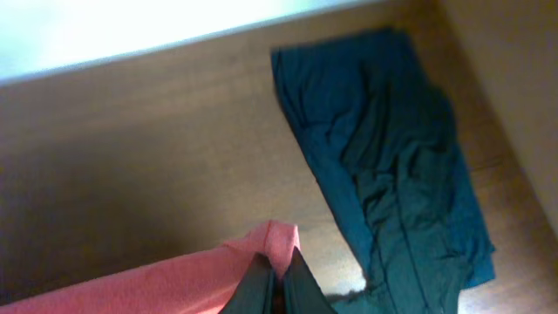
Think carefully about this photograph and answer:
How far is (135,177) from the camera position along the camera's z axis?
50.1 cm

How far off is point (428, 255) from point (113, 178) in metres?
0.552

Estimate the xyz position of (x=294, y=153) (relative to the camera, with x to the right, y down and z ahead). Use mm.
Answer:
(33, -4, 525)

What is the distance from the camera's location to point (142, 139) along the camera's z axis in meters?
0.520

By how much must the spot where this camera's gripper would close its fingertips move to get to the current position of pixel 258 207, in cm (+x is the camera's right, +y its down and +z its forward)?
(-3.1, 5.4, 40.2)

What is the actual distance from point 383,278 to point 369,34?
0.480m

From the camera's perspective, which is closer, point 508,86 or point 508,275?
point 508,275

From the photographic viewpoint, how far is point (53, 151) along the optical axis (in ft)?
1.662

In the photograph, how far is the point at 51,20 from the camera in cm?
44.1

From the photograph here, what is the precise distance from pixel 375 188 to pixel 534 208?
30.7 cm

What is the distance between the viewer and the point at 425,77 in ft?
1.881

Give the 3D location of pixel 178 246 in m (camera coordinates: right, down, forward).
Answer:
(-0.165, 0.151, 0.474)

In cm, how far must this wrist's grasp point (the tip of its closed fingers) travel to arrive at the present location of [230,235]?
40.8

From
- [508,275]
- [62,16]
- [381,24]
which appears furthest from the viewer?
[381,24]

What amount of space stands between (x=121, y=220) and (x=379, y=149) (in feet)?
1.537

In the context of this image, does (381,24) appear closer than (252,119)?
No

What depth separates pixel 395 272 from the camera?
0.452 metres

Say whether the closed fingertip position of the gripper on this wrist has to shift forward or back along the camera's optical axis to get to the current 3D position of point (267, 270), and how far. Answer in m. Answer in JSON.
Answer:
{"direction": "back", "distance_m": 0.022}

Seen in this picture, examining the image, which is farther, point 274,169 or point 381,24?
point 381,24

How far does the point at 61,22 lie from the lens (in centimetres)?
45.0

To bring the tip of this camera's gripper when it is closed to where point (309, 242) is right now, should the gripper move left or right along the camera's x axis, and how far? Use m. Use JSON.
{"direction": "right", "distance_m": 0.056}

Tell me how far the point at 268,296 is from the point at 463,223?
0.531m

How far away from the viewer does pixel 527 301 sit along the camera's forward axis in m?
0.473

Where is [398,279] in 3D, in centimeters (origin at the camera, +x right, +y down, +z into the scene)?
(19.5, 19.8, 45.1)

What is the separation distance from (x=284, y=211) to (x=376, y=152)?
19.6cm

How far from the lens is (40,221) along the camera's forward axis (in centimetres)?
47.4

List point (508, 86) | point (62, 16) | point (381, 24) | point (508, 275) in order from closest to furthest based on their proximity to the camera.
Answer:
point (62, 16) → point (508, 275) → point (508, 86) → point (381, 24)
